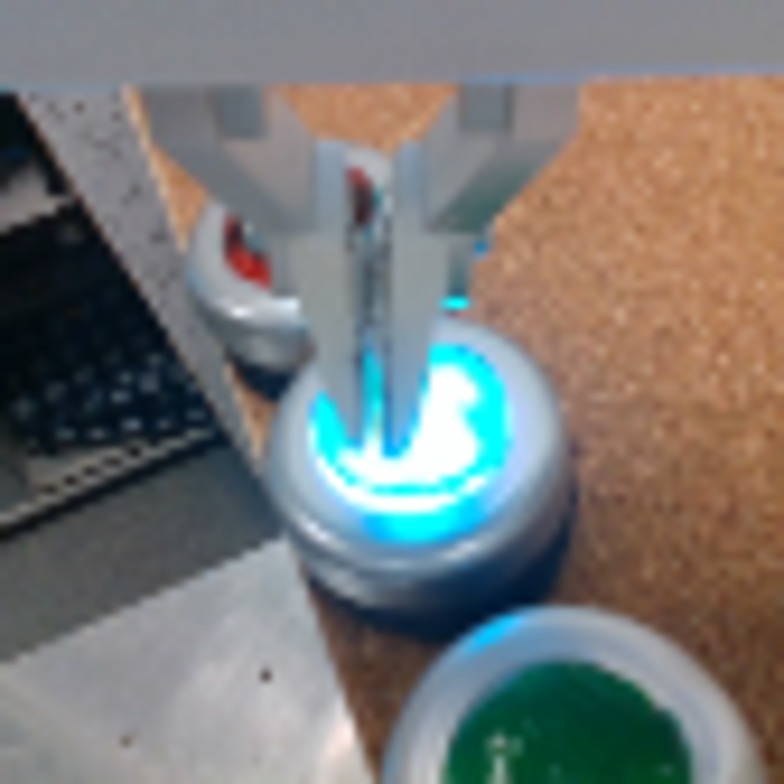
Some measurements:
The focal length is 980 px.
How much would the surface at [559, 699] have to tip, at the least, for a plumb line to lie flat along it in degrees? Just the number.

75

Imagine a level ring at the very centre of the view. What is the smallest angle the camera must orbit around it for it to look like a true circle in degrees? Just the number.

37

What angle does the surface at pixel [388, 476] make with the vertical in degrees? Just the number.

72

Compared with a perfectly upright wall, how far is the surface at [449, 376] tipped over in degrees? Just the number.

82

